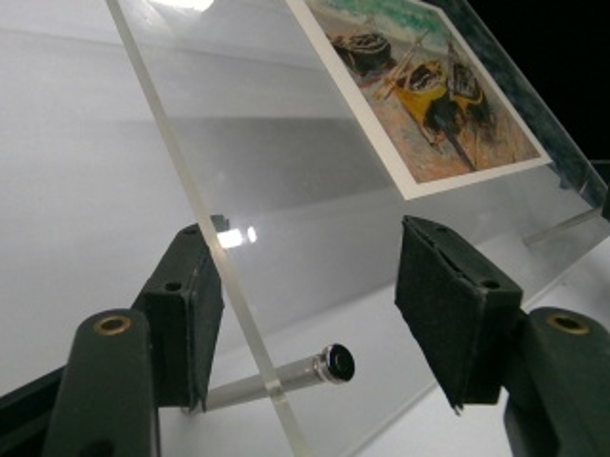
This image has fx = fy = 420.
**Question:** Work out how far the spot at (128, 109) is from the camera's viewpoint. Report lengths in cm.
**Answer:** 20.1 centimetres

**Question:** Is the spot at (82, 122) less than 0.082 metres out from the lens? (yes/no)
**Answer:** no

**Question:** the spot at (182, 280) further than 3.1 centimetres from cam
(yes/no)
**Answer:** yes

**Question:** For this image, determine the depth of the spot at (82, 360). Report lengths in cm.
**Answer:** 5.6 centimetres

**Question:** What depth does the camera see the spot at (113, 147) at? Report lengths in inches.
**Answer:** 7.1 inches

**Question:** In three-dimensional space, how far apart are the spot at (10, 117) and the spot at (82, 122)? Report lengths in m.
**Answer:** 0.029 metres

